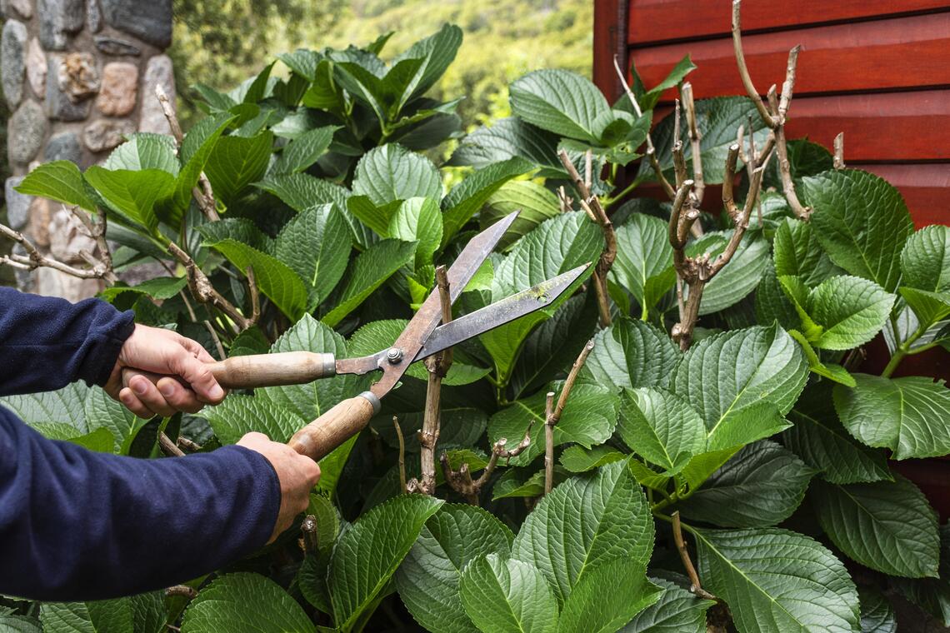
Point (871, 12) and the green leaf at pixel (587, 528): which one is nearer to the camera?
It's the green leaf at pixel (587, 528).

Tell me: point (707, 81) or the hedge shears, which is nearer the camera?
The hedge shears is closer.

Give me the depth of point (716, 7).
Its depth is about 1.60 m.

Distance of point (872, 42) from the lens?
1.48 m from the camera.

